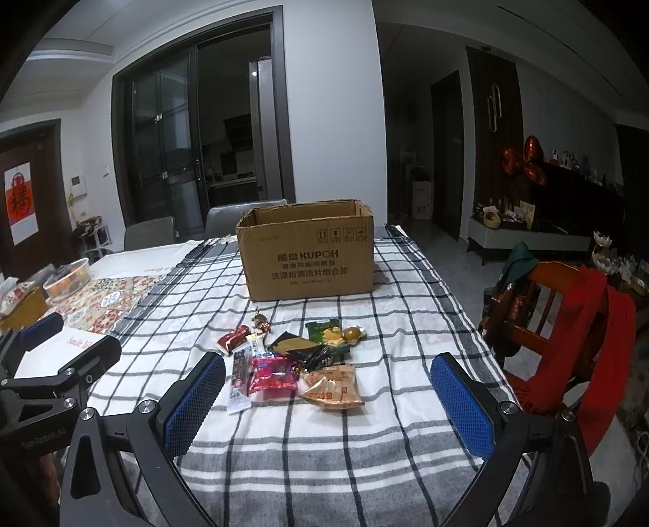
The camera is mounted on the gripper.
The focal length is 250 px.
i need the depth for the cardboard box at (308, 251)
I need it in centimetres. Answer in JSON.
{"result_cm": 42.2}
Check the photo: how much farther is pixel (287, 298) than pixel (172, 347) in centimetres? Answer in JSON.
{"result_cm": 11.3}
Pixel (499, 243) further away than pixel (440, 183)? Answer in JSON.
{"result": false}
